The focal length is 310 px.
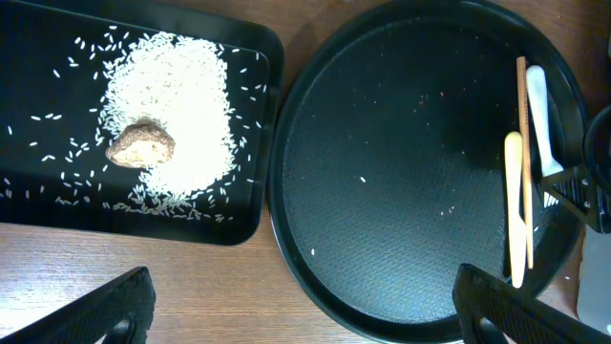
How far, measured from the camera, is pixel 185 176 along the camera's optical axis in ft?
0.95

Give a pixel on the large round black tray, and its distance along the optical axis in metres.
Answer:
(401, 191), 0.331 metres

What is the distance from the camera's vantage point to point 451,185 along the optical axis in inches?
13.42

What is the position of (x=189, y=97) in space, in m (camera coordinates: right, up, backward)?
(-0.108, 0.069, -0.285)

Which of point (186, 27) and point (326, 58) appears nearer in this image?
point (186, 27)

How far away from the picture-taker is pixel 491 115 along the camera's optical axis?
34.2 cm

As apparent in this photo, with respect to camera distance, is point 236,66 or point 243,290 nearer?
point 236,66

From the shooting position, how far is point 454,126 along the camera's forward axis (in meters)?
0.34

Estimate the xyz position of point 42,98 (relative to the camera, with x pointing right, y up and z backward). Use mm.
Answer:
(-229, 64, -265)

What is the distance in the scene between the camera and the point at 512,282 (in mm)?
362

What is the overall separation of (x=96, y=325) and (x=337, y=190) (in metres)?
0.26

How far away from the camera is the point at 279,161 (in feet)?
0.98

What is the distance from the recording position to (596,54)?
36.1 cm

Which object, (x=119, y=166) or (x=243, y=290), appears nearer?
(x=119, y=166)

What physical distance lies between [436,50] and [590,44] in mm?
199

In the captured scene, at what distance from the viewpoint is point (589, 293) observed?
1.219ft

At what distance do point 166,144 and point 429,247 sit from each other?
0.943 feet
